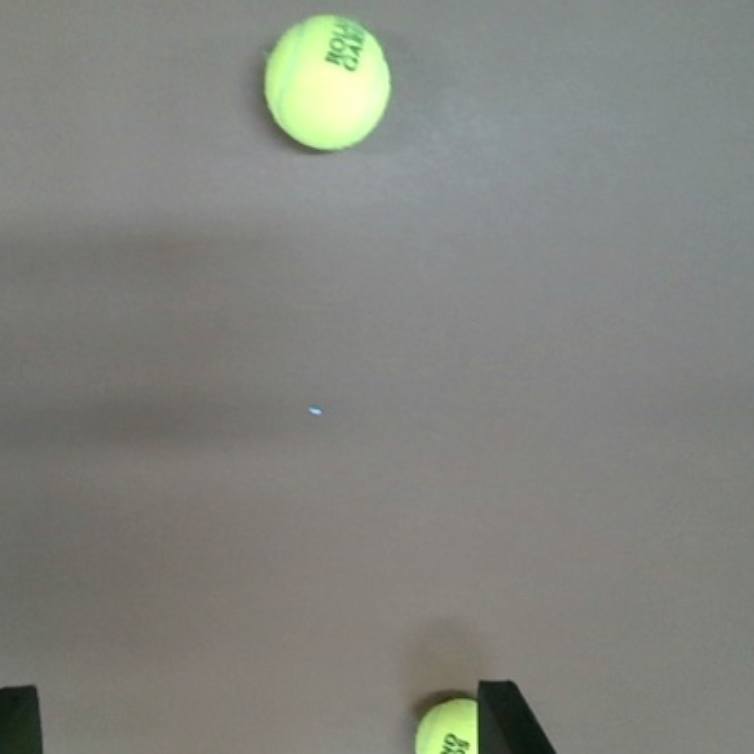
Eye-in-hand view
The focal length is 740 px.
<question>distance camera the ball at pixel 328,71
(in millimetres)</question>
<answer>382 mm.</answer>
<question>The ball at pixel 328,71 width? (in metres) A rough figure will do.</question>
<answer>0.07 m.</answer>
